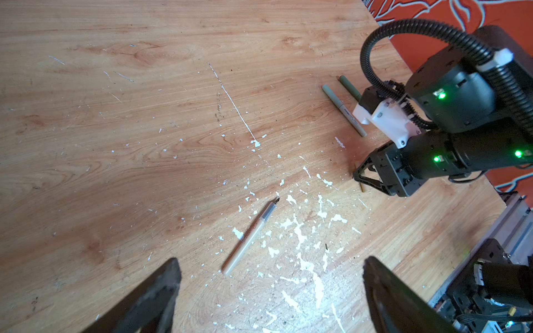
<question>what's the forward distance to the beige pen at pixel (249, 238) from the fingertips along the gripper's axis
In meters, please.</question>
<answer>0.129 meters</answer>
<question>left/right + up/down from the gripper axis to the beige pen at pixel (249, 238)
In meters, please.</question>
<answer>left 0.028 meters and down 0.123 meters</answer>
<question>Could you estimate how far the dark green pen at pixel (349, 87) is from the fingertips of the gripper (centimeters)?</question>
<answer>44.4 centimeters</answer>
